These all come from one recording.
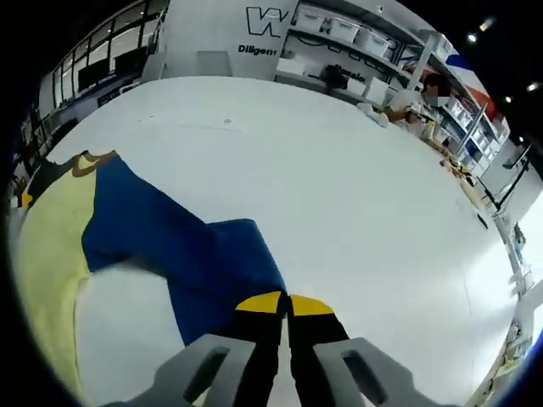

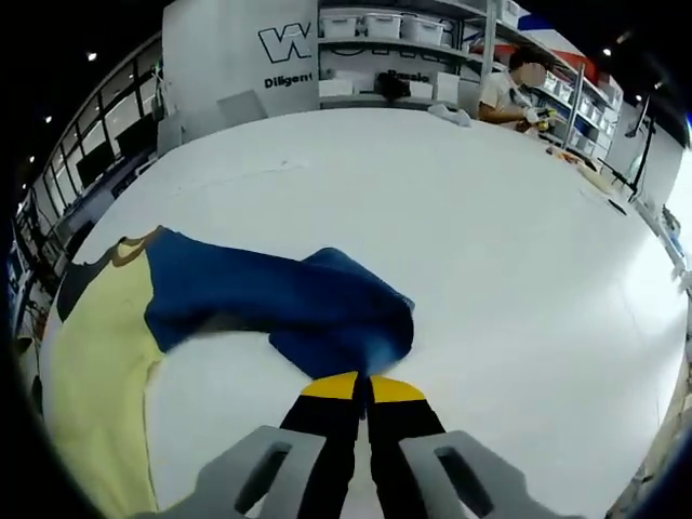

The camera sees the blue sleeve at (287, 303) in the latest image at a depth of 15.2 centimeters.
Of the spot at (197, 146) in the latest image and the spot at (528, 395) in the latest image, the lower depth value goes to the spot at (528, 395) in the latest image.
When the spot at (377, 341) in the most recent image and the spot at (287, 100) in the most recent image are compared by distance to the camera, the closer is the spot at (377, 341) in the most recent image.
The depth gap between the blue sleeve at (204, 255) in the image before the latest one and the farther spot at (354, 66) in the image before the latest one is 152.5 centimeters.
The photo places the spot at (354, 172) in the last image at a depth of 31.1 centimeters.
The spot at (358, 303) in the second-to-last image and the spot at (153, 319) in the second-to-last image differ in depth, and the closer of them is the spot at (153, 319) in the second-to-last image.
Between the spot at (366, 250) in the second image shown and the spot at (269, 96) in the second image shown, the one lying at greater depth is the spot at (269, 96) in the second image shown.
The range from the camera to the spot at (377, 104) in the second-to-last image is 157.0 centimeters.
